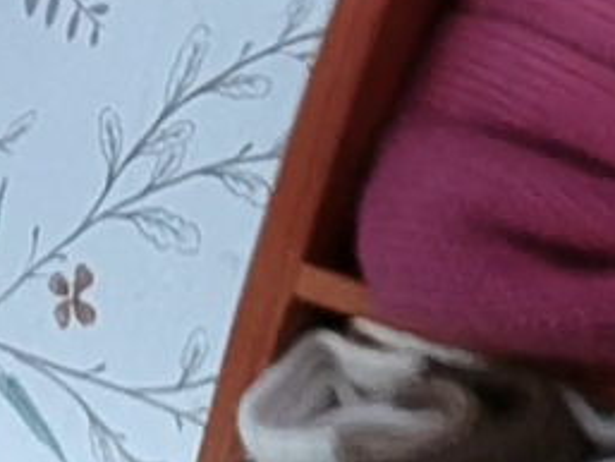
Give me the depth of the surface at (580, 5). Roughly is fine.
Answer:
82 mm
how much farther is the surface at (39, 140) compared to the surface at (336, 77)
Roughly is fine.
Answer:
84 mm
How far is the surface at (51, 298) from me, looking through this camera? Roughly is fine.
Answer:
173 mm
